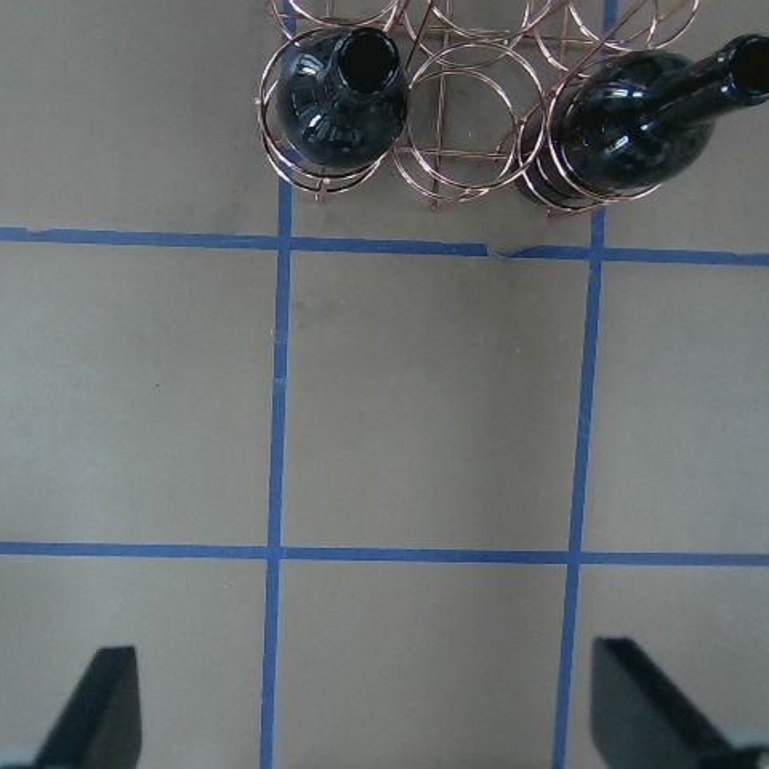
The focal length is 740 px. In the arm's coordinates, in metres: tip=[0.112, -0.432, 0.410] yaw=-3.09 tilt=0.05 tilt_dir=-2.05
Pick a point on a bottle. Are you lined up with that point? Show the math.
Bottle: pixel (342, 92)
Spot straight below the gripper: (307, 436)
Error right in the image ≈ 0.010 m
Error up in the image ≈ 0.174 m
Image right, in the arm's axes = (cos(yaw), sin(yaw)) = (cos(-3.09), sin(-3.09)) = (-0.999, -0.052)
Image up, in the arm's axes = (-sin(yaw), cos(yaw)) = (0.052, -0.999)
Move = error right · image right + error up · image up = 0.010 · (-0.999, -0.052) + 0.174 · (0.052, -0.999) = (-0.001, -0.174) m
Target = tip + move = (0.112, -0.432) + (-0.001, -0.174) = (0.111, -0.606) m
Length of the move = √((-0.001)² + (-0.174)²) = 0.174 m
Lined up (within 0.02 m)? 0.174 ≥ 0.02, so no
